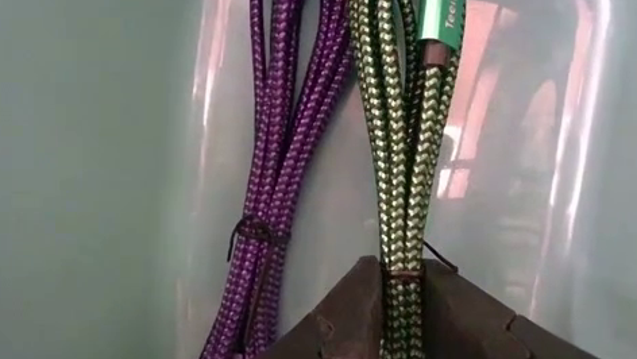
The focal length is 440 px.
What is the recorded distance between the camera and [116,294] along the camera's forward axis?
0.402ft

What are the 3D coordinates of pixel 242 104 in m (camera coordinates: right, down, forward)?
(-0.021, -0.021, 0.128)

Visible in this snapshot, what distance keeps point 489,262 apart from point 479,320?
5.9 cm

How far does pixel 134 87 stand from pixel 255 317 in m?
0.069

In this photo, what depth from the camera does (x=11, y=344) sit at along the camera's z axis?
9.4 centimetres

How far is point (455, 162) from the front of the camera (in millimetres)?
120

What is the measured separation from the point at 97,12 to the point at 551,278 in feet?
0.444

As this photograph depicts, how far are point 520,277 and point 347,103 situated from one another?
0.233 feet

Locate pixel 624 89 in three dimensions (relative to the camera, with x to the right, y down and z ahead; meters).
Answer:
(0.083, -0.025, 0.112)

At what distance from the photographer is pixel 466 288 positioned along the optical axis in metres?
0.082

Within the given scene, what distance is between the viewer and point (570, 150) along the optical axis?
11.6 cm

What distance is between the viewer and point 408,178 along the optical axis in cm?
9.8

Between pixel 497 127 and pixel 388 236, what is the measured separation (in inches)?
1.92

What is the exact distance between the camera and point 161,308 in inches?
5.32

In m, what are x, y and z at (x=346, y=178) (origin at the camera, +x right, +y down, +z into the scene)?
(0.008, 0.000, 0.124)

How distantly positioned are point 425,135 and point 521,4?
5.2cm

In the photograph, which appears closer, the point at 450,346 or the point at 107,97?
the point at 450,346

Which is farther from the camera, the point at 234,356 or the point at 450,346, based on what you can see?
the point at 234,356

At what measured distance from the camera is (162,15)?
12.1cm

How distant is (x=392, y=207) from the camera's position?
3.83 inches
